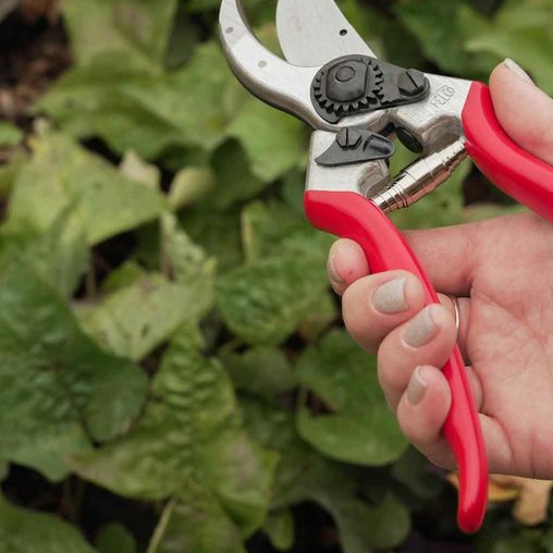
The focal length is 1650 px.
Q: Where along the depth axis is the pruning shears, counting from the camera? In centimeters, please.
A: The pruning shears appear at a camera distance of 56.5 cm.
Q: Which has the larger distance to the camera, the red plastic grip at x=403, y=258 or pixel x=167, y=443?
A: Of the two, the red plastic grip at x=403, y=258 and pixel x=167, y=443, the farther is pixel x=167, y=443.
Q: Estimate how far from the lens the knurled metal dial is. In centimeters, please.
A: Judging by eye, the knurled metal dial is 55.7 cm from the camera.
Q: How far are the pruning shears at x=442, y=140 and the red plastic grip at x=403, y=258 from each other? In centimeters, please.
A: The real-world distance between the pruning shears at x=442, y=140 and the red plastic grip at x=403, y=258 is approximately 5.4 cm.
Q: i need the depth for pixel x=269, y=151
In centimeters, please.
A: Looking through the camera, pixel x=269, y=151 is about 70.2 cm away.
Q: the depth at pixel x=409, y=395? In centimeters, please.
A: Relative to the camera, pixel x=409, y=395 sits at a depth of 50.3 cm.
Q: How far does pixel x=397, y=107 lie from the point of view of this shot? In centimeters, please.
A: Relative to the camera, pixel x=397, y=107 sits at a depth of 55.9 cm.
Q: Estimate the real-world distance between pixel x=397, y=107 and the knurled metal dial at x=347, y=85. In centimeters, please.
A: The segment joining pixel x=397, y=107 and the knurled metal dial at x=347, y=85 has a length of 1.8 cm.
